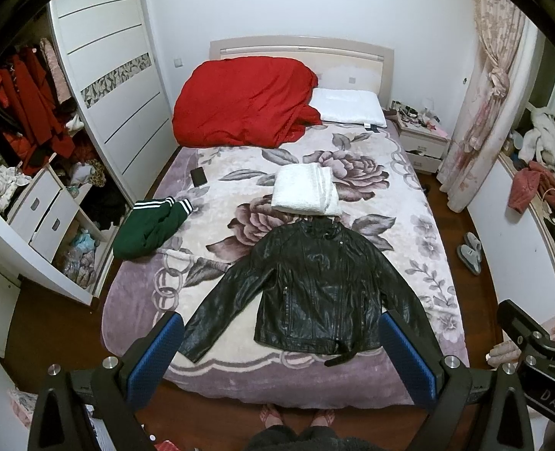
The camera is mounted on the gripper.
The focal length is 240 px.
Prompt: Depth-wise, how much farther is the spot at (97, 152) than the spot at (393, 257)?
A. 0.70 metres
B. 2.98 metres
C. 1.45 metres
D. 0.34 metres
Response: D. 0.34 metres

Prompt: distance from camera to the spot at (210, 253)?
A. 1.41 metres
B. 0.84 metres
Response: B. 0.84 metres

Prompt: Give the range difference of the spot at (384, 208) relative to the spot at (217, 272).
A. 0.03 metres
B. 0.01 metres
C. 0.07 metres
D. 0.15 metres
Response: D. 0.15 metres

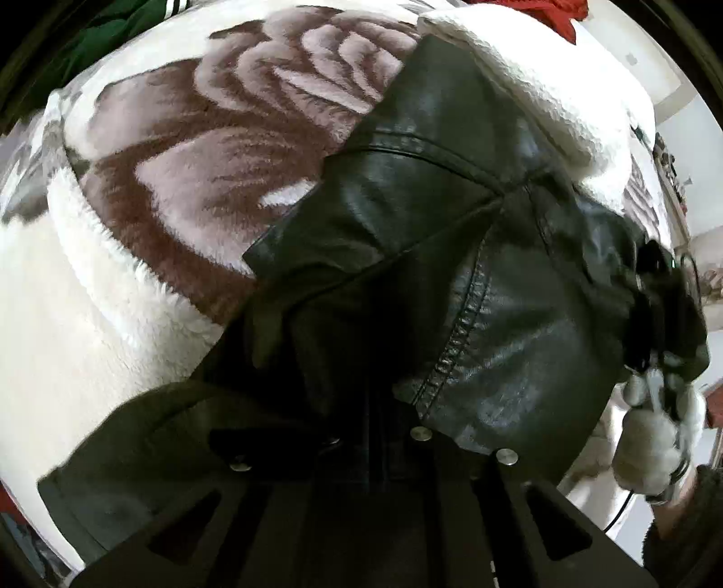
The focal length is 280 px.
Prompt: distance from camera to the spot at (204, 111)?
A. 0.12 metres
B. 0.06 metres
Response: A. 0.12 metres

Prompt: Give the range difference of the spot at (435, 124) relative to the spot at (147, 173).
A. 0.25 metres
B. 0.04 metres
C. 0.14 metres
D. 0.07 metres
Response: B. 0.04 metres

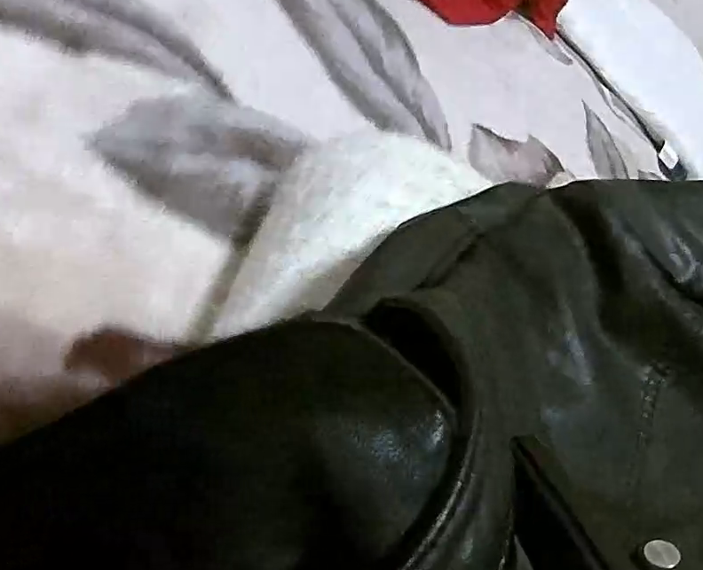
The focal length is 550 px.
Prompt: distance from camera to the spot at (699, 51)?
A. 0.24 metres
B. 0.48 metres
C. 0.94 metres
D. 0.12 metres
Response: C. 0.94 metres

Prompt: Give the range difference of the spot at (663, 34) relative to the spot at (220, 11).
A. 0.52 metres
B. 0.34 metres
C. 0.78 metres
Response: A. 0.52 metres

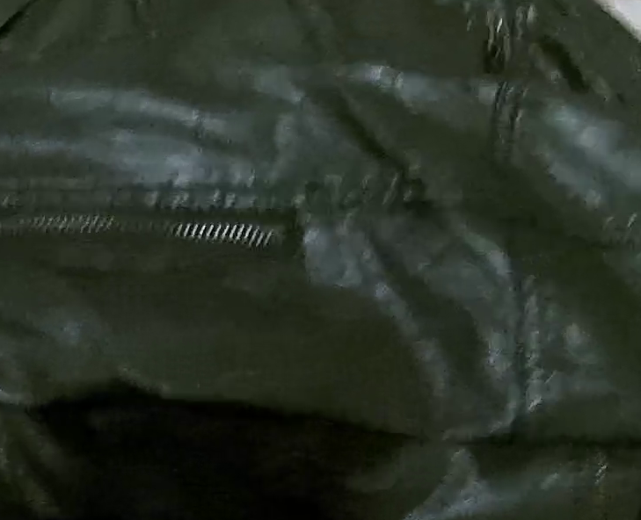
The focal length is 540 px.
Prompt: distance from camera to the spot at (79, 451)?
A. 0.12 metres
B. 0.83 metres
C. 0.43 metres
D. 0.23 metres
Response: A. 0.12 metres

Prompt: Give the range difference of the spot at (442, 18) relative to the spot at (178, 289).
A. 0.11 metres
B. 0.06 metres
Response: B. 0.06 metres

